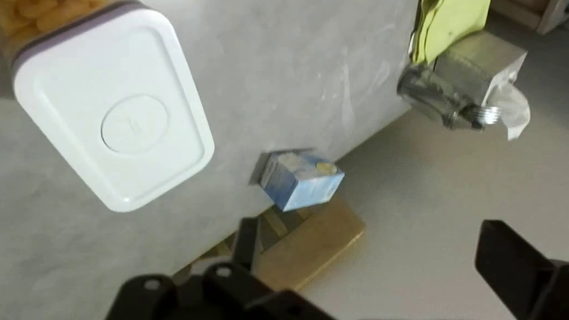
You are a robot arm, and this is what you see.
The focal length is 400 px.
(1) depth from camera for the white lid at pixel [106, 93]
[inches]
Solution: It's about 10.5 inches away.
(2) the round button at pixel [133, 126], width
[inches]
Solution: That'd be about 1.9 inches.
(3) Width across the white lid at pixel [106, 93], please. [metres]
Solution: 0.102 metres wide.
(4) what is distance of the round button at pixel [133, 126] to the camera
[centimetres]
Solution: I'd say 29.6 centimetres.
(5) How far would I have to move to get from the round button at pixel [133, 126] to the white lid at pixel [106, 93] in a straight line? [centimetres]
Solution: ~3.5 centimetres
